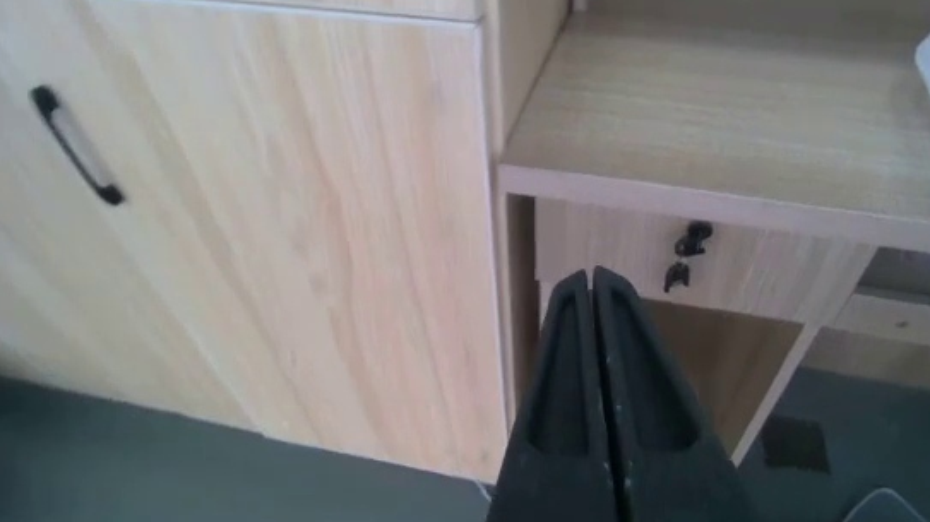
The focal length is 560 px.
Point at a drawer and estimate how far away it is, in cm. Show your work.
Pixel: (768, 274)
Edges: (536, 241), (853, 286)
Apparent size = sqrt((853 - 536)^2 + (286 - 241)^2) = 320 px
Actual size ≈ 29.9 cm
Depth = focal length * actual size / apparent size = 560 * 29.9 / 320 = 52.3 cm
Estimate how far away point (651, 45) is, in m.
0.62
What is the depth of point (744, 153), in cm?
49.3
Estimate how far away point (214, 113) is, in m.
0.49
